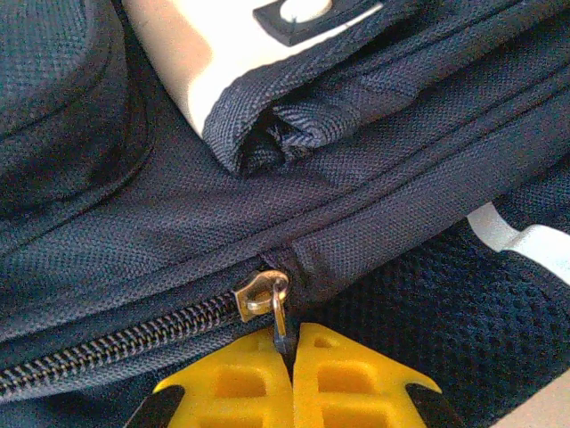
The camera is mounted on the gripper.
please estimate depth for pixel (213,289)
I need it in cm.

8.6 cm.

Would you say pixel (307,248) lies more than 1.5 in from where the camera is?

Yes.

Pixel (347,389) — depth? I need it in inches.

2.8 in.

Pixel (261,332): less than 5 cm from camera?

No.

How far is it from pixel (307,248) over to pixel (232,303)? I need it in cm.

2.3 cm.

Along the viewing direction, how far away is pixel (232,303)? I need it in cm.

8.5 cm.

